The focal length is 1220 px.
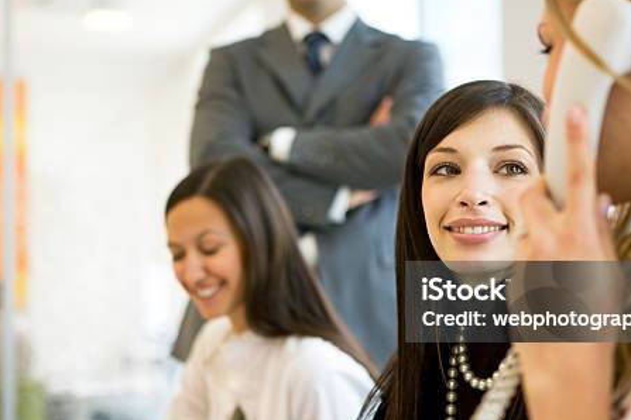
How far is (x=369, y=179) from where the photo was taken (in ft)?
7.69

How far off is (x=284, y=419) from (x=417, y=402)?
0.57m

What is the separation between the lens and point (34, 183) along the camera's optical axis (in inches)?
150

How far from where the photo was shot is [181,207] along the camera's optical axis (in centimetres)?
197

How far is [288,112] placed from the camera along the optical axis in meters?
2.50

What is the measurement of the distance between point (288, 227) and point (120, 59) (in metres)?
1.84

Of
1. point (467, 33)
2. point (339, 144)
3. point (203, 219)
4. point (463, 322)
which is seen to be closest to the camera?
point (463, 322)

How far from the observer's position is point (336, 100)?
2.47 m

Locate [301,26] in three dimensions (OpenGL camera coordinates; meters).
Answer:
(-0.03, 0.39, -2.58)

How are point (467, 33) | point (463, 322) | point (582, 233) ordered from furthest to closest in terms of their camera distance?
1. point (467, 33)
2. point (463, 322)
3. point (582, 233)

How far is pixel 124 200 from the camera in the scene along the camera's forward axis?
3.83 m

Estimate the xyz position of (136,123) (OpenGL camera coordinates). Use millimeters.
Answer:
(-549, 266, -3743)

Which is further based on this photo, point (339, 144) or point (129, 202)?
point (129, 202)

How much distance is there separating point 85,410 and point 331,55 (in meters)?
1.70

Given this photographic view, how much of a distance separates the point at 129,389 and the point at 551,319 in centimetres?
305

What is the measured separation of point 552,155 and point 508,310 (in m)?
0.33

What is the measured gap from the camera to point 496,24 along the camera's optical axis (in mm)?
3370

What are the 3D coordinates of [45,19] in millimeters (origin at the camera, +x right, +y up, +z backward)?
(-830, 589, -3768)

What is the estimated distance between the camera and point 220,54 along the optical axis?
2.58 meters

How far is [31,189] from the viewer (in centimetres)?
381

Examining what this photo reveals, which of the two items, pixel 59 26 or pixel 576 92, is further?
pixel 59 26

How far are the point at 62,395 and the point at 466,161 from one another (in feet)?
8.87

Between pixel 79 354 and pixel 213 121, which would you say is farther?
pixel 79 354
